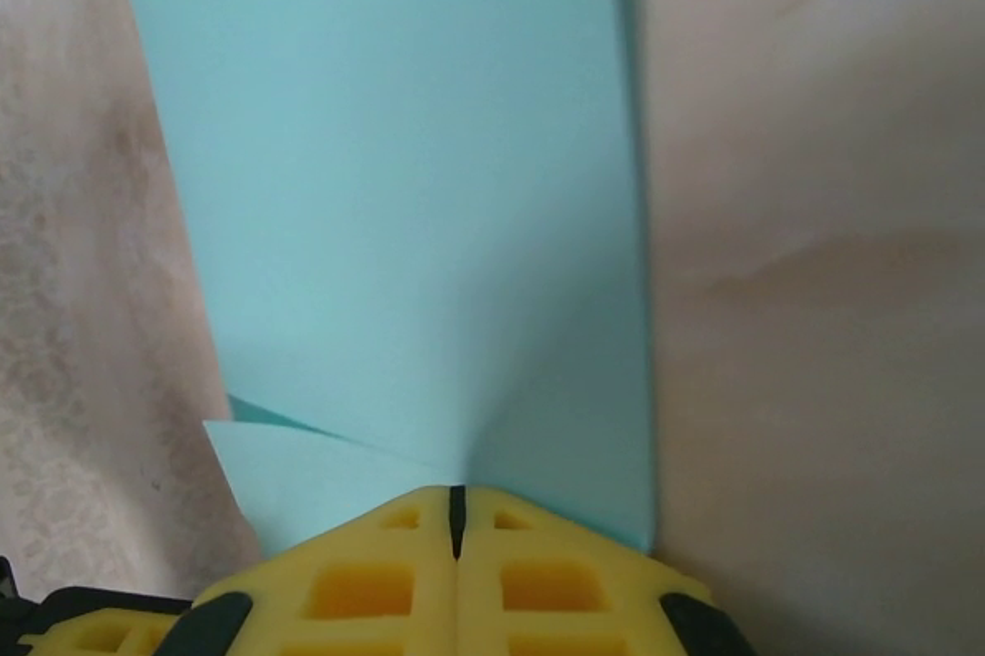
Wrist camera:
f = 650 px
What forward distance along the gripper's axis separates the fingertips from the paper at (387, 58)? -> 22 millimeters
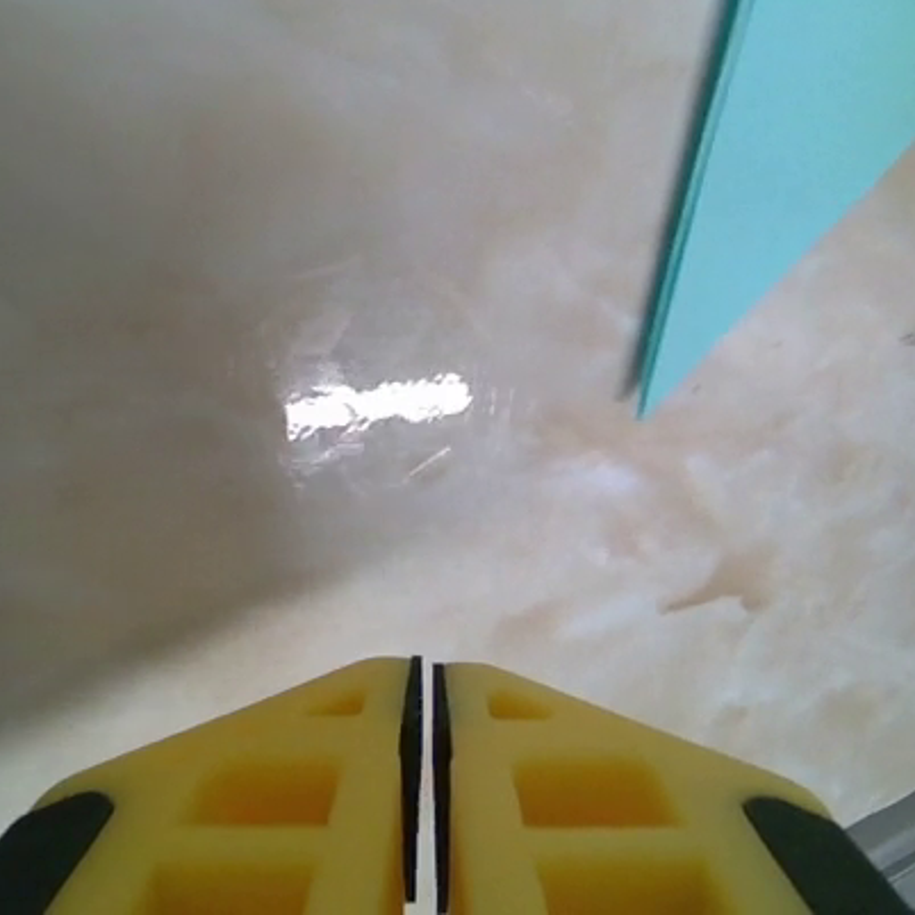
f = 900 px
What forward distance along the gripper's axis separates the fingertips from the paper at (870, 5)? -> 58 millimeters
